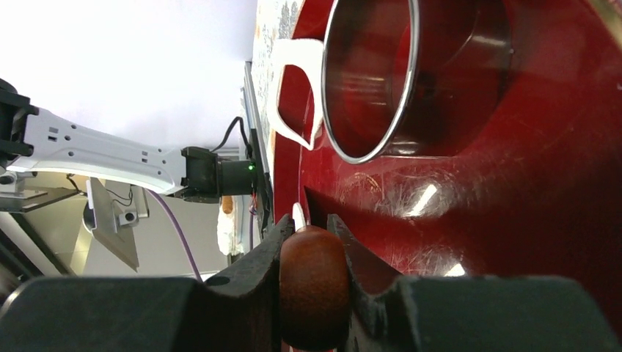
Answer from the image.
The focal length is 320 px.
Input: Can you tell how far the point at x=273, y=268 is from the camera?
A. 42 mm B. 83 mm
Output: B.
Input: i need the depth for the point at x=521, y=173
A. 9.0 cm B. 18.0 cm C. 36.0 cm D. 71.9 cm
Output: A.
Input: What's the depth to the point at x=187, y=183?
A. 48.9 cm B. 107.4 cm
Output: A.
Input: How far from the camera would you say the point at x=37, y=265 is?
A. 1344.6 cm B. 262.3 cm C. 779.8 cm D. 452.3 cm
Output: B.
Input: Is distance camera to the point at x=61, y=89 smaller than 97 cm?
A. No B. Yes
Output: B.
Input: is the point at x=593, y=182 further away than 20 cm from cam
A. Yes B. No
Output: B.
